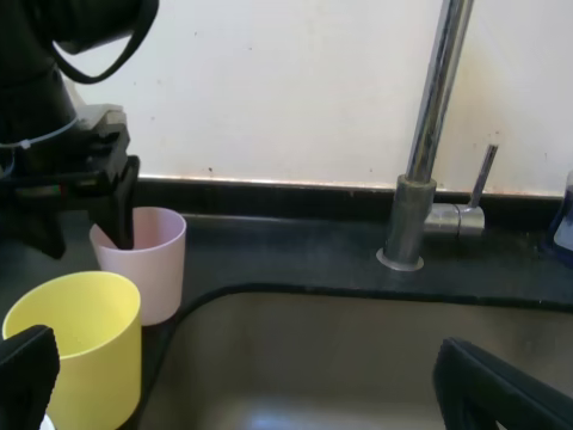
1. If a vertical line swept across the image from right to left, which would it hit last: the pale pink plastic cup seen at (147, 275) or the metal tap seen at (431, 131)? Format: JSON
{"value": "the pale pink plastic cup"}
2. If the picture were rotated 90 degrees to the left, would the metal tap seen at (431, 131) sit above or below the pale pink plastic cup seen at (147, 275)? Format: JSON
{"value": "above"}
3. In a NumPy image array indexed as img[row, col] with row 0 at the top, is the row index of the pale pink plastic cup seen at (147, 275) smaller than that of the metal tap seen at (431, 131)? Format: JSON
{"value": "no"}
